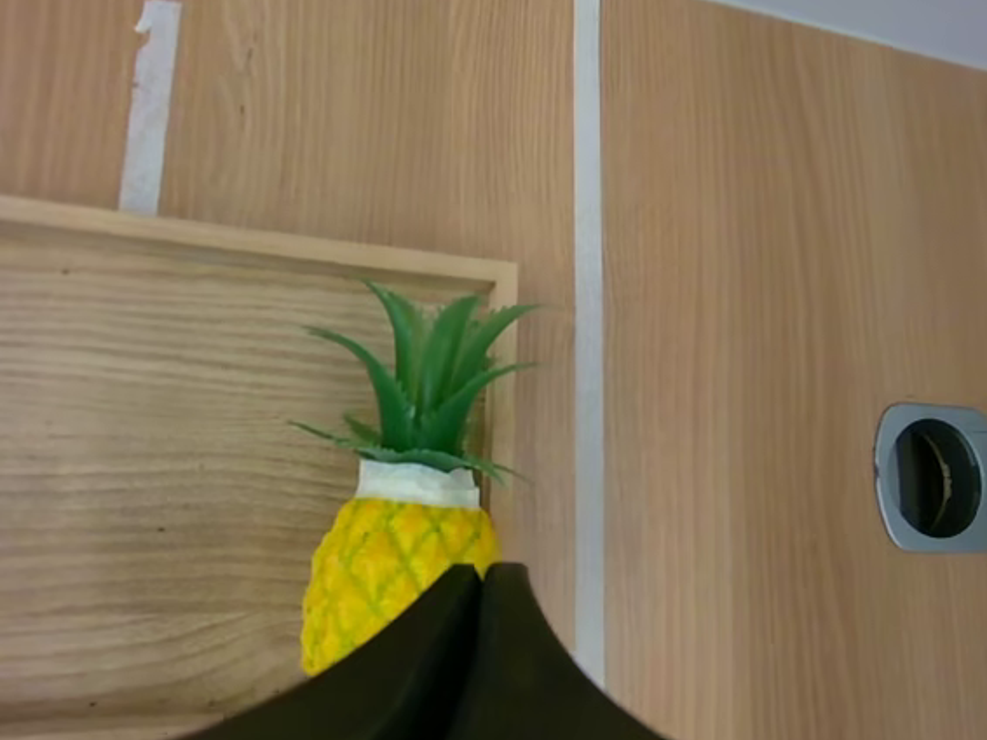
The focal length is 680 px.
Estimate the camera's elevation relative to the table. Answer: 251 millimeters
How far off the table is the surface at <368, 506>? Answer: 56 millimeters
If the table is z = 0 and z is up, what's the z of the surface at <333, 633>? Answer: 60 millimeters
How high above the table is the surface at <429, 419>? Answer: 57 millimeters
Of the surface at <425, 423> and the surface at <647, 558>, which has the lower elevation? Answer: the surface at <647, 558>
